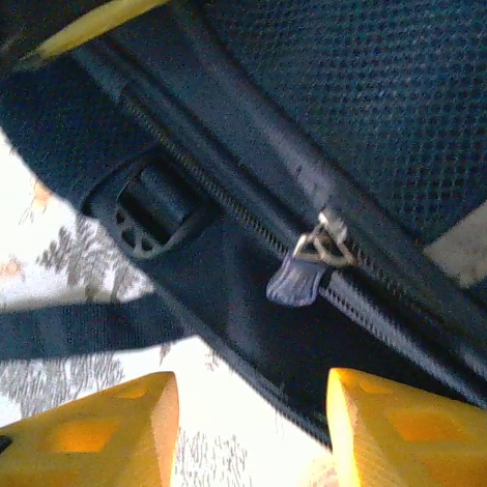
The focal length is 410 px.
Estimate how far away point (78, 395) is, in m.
0.18
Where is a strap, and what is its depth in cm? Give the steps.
Location: (140, 323)
Opposite edges: (72, 305), (77, 354)
Apparent span = sqrt((77 - 72)**2 + (354 - 305)**2) = 49 px
Actual span ~ 2.3 cm
Distance from the camera = focal length * actual span / apparent span = 410 * 2.3 / 49 = 19.2 cm
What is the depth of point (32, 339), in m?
0.19
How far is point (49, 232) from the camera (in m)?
0.20
